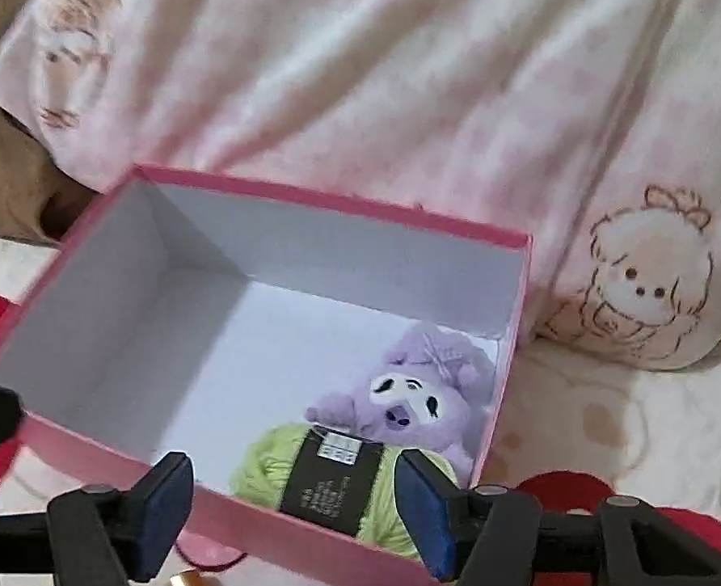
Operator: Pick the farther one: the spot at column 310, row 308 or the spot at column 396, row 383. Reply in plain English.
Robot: Out of the spot at column 310, row 308 and the spot at column 396, row 383, the one further from the camera is the spot at column 310, row 308.
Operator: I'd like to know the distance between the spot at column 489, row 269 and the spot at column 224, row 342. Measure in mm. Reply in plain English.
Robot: The spot at column 489, row 269 and the spot at column 224, row 342 are 186 mm apart.
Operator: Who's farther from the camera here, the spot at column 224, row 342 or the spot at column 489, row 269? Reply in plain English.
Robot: Of the spot at column 224, row 342 and the spot at column 489, row 269, the more distant from the viewpoint is the spot at column 224, row 342.
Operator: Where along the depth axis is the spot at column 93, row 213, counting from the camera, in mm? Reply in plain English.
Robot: Looking through the camera, the spot at column 93, row 213 is about 360 mm away.
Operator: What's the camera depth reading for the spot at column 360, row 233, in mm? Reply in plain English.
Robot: Measured from the camera, the spot at column 360, row 233 is 365 mm away.
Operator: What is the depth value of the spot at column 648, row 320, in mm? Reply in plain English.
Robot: The spot at column 648, row 320 sits 353 mm from the camera.
